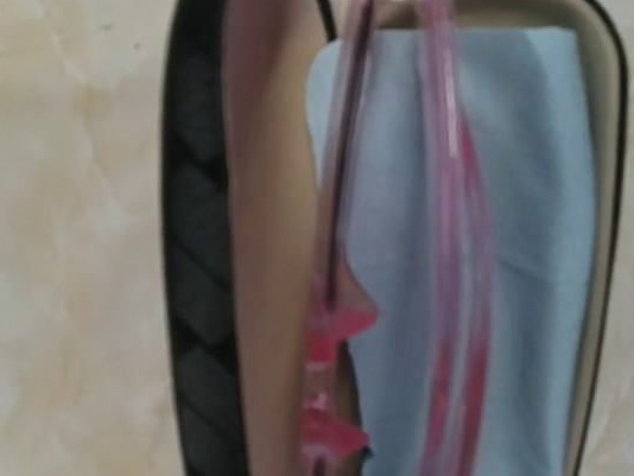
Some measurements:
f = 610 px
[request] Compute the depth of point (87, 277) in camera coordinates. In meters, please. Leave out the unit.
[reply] 0.123
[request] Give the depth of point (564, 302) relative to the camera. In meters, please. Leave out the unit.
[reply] 0.119
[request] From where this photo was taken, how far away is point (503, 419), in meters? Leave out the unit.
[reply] 0.129
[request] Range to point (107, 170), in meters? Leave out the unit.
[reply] 0.120
